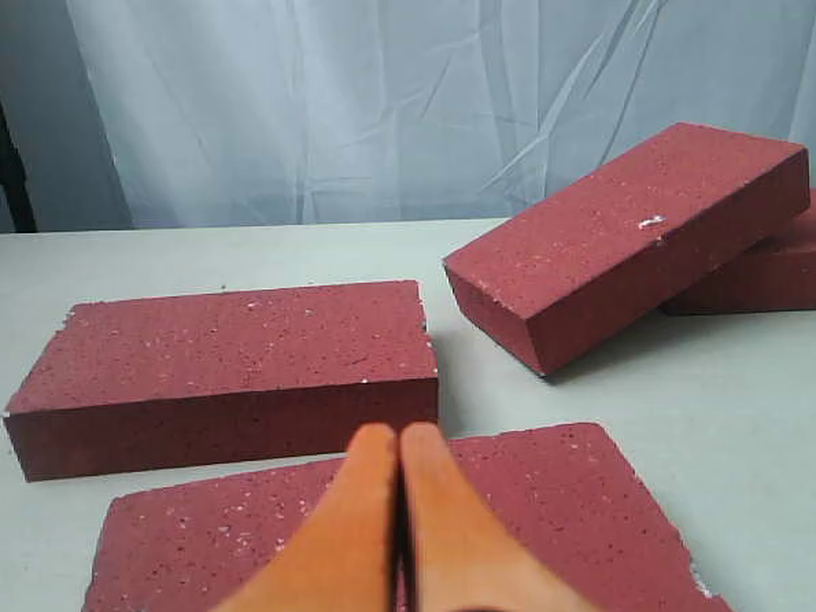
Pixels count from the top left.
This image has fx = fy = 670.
Input: Measure the sideways offset of the brick at (x=578, y=266) from the jaws.
Output: 12.1 cm to the right.
Input: how far till the fingertips are even with the brick at (x=578, y=266)
Output: That'd be 32.2 cm.
